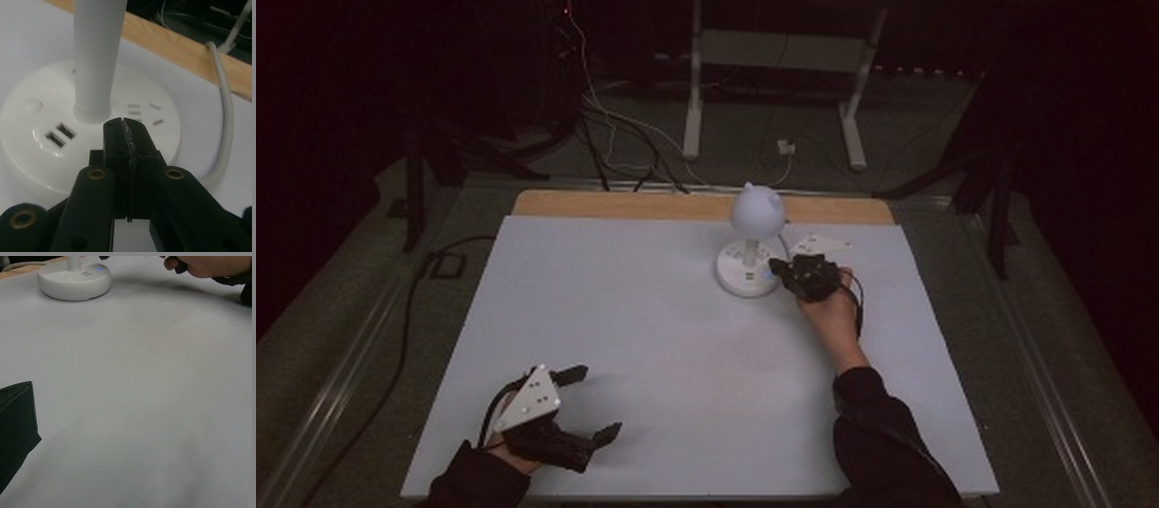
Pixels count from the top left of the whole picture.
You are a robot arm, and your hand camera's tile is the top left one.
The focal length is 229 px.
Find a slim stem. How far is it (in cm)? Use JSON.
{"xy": [97, 58], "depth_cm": 10.8}
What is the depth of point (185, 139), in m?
0.180
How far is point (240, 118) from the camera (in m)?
0.199
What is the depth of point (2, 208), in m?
0.134
